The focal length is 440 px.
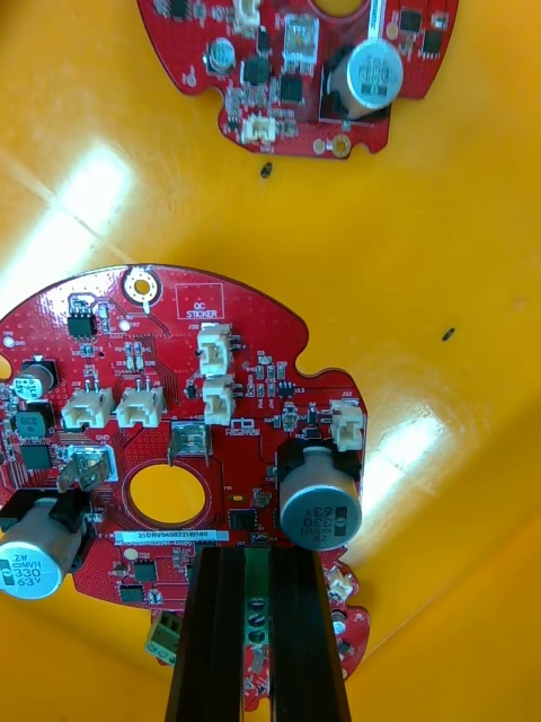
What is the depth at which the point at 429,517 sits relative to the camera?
18.5 centimetres

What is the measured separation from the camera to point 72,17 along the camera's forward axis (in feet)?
0.400

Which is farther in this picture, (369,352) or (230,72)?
(369,352)

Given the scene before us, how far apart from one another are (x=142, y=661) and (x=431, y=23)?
0.881ft

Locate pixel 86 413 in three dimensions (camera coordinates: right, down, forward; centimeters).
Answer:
(-3.7, 1.3, 9.4)

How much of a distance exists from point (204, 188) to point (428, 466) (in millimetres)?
134

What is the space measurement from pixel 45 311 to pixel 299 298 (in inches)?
3.34

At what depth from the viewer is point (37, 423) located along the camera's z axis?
3.78 inches

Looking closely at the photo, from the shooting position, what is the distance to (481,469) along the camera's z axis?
17.9 centimetres

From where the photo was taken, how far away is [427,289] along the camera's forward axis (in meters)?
0.154

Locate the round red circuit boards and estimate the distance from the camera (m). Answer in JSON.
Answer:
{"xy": [169, 416], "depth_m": 0.099}

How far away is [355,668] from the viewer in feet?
0.623

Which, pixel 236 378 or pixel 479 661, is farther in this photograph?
pixel 479 661

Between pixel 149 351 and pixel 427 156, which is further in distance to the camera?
pixel 427 156

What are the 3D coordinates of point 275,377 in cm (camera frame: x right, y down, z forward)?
(0.3, 0.6, 9.6)

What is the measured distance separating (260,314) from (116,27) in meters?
0.099

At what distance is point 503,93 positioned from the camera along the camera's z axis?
0.136 metres

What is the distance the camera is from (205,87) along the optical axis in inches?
4.66
